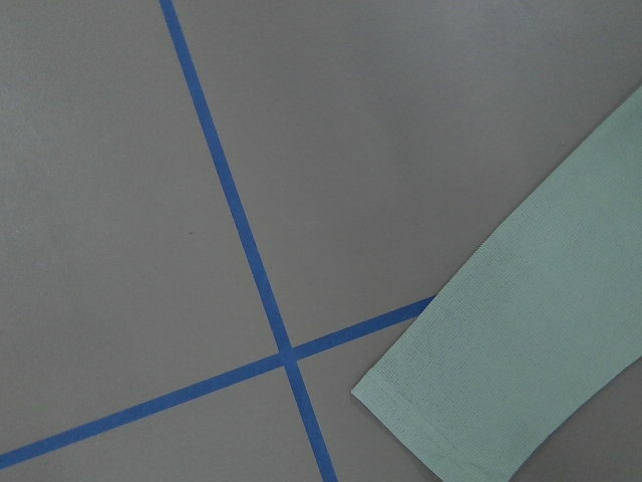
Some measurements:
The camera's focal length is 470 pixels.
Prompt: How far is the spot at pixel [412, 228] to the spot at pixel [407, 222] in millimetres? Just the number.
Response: 6

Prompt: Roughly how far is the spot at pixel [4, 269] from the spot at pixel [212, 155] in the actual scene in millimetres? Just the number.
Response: 180

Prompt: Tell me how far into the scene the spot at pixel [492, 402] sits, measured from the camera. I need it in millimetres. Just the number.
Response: 337

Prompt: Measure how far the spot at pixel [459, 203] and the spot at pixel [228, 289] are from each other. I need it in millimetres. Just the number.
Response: 188

